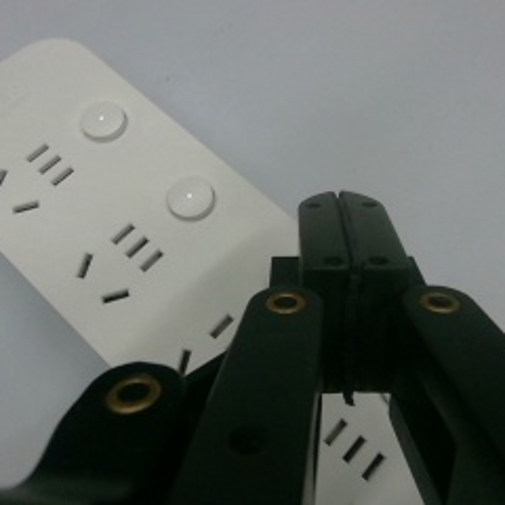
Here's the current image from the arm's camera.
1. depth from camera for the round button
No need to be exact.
approx. 0.14 metres
